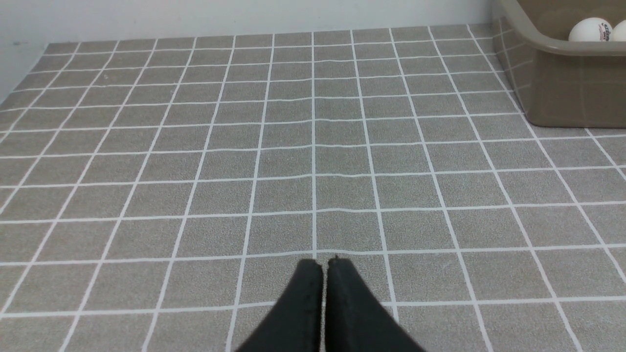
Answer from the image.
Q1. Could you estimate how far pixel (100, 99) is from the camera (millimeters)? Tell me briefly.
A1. In this image, the depth of pixel (100, 99) is roughly 448 mm.

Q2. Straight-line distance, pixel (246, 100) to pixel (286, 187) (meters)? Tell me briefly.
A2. Between pixel (246, 100) and pixel (286, 187), the distance is 0.138 m.

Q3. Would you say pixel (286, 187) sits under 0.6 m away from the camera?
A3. yep

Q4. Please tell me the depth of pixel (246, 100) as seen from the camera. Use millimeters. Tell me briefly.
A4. From the viewpoint of this photo, pixel (246, 100) is 444 mm away.

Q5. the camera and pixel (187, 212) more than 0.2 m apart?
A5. yep

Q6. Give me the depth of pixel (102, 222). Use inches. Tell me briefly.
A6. Relative to the camera, pixel (102, 222) sits at a depth of 12.7 in.

